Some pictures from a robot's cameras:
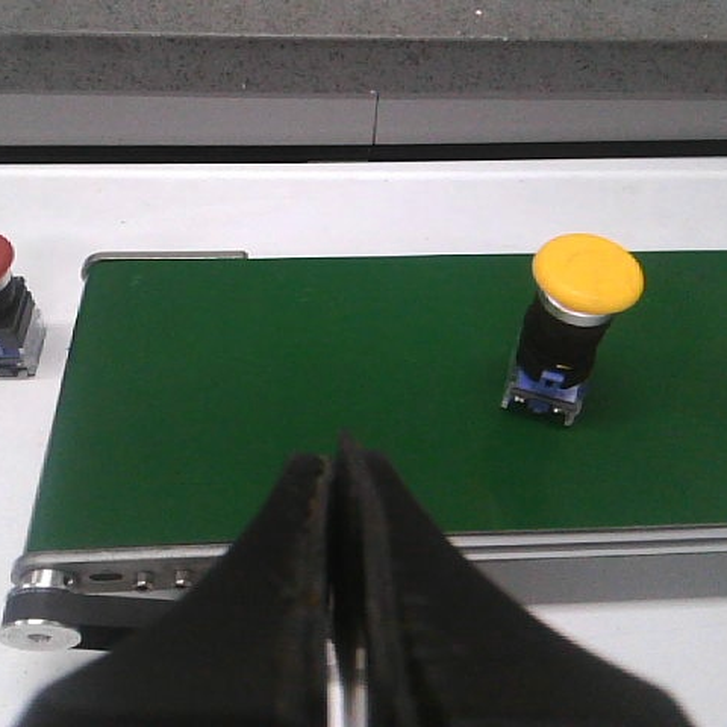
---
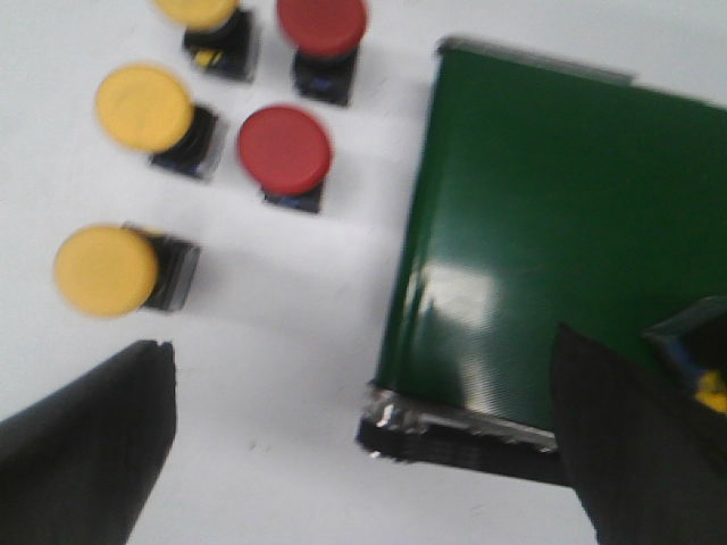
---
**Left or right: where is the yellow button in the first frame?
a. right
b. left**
a

